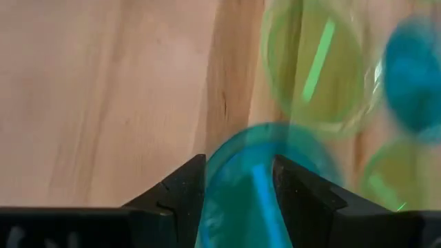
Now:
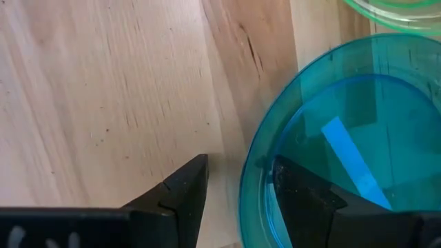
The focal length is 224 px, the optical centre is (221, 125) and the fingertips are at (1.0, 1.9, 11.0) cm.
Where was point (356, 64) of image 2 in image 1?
[278, 137]
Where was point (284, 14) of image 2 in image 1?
[248, 97]
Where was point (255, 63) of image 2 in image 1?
[225, 117]
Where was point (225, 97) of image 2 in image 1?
[202, 129]
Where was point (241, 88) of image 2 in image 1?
[212, 127]
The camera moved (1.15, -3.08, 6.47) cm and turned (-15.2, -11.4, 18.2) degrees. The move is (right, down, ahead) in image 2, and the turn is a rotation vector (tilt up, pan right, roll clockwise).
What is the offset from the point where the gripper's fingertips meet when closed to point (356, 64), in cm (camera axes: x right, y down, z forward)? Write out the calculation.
Same point in image 1: (278, 137)
Lens distortion: small
Without the rotation = (278, 137) rotated by (15.2, 11.4, -18.2) degrees = (322, 48)
Shift in x = 322 - 356 = -34 px
Pixels from centre = 322 - 221 = 101 px
Depth = (focal length * move right - pixels from centre * move ahead) / shift = (224 * 1.15 - 101 * 6.47) / (-34) = (257.6 - 653.47) / (-34) = -395.87 / (-34) = 11.6 cm
Right of the camera = (x - centre x) * depth / focal length = (356 - 221) * 11.6 / 224 = 7.0 cm
Down from the camera = (y - centre y) * depth / focal length = (64 - 125) * 11.6 / 224 = -3.2 cm
Offset = (right, down, depth) - fingertips = (7.0, -3.2, 11.6) - (1.0, 1.9, 11.0) = (6.0, -5.1, 0.6) cm
Is that point where the fingertips would close? no
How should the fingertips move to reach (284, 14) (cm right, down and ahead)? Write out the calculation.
Same point in image 1: (248, 97)
Lens distortion: small
Without the rotation = (248, 97) rotated by (15.2, 11.4, -18.2) degrees = (277, 15)
Shift in x = 277 - 284 = -7 px, too small to triangulate
Depth ≈ 10.4 cm
Right of the camera = (x - centre x) * depth / focal length = (284 - 221) * 10.4 / 224 = 2.9 cm
Down from the camera = (y - centre y) * depth / focal length = (14 - 125) * 10.4 / 224 = -5.2 cm
Offset = (right, down, depth) - fingertips = (2.9, -5.2, 10.4) - (1.0, 1.9, 11.0) = (1.9, -7.1, -0.6) cm
Is that point where the fingertips would close? no
